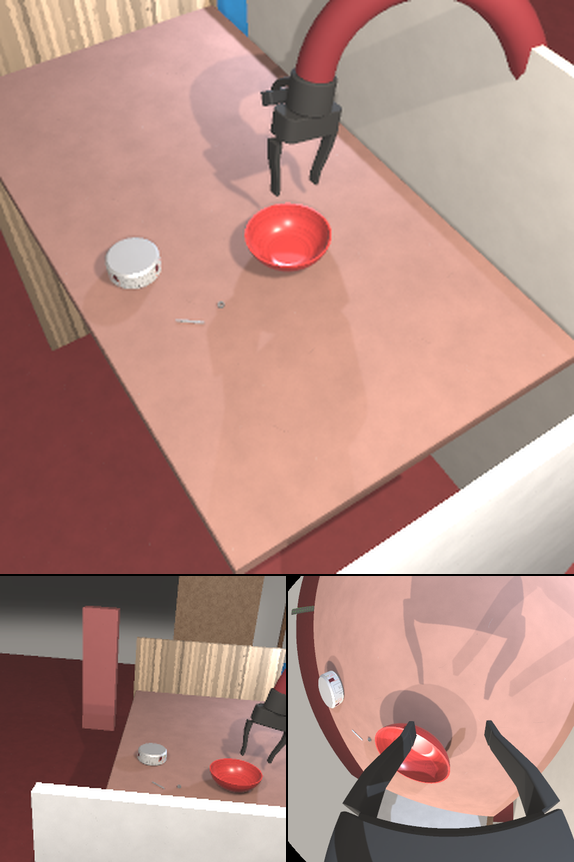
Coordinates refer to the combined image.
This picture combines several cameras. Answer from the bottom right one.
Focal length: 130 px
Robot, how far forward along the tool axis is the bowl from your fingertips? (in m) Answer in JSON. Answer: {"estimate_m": 0.065}
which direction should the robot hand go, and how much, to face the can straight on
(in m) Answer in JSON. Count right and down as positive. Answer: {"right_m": -0.242, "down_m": -0.042}
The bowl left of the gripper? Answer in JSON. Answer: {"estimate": true}
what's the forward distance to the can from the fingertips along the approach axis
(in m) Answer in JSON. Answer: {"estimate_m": 0.068}
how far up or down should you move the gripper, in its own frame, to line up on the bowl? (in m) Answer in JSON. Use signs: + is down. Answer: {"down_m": 0.110}
